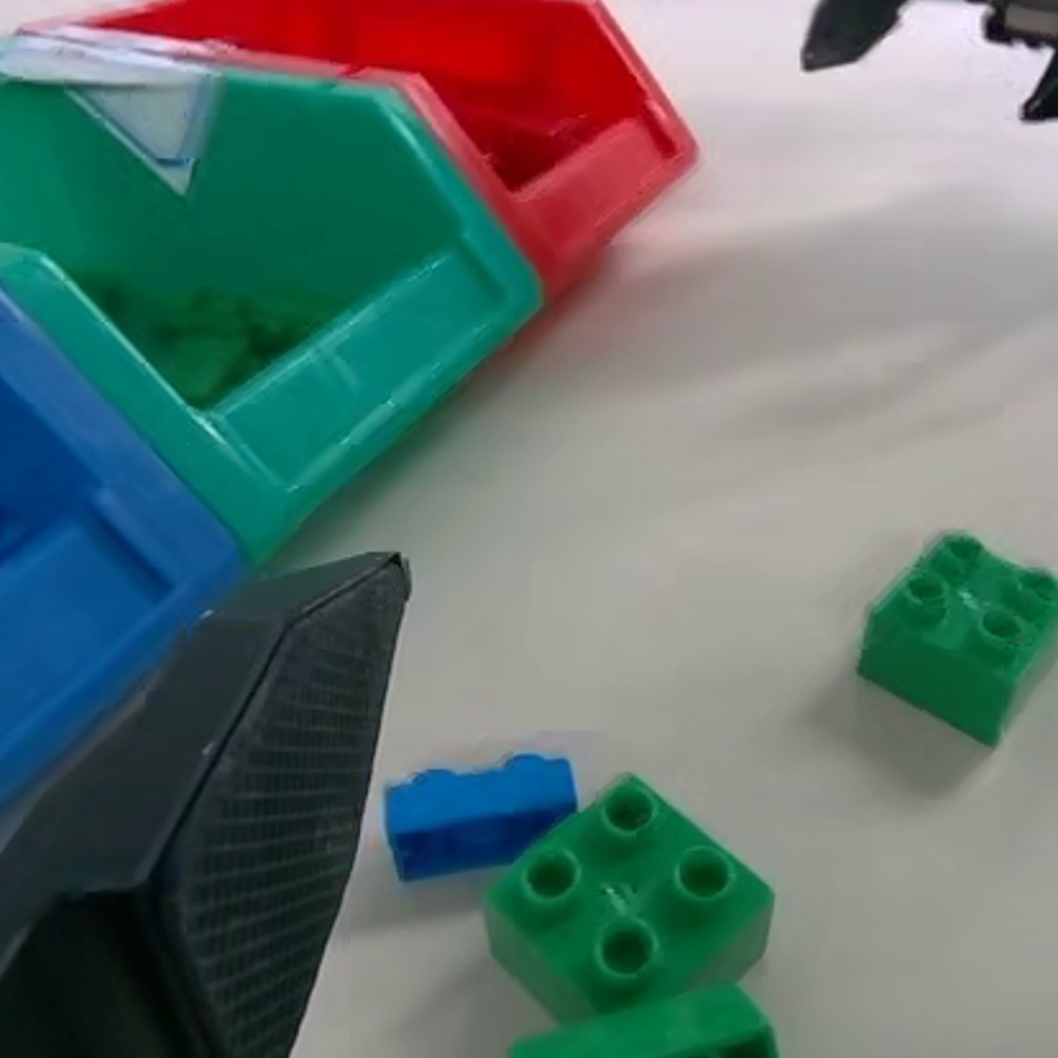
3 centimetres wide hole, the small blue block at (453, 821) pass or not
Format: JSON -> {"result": true}
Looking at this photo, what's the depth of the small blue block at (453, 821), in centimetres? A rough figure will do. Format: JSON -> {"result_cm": 17}
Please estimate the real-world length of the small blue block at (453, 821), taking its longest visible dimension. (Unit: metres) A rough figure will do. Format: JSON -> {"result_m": 0.03}
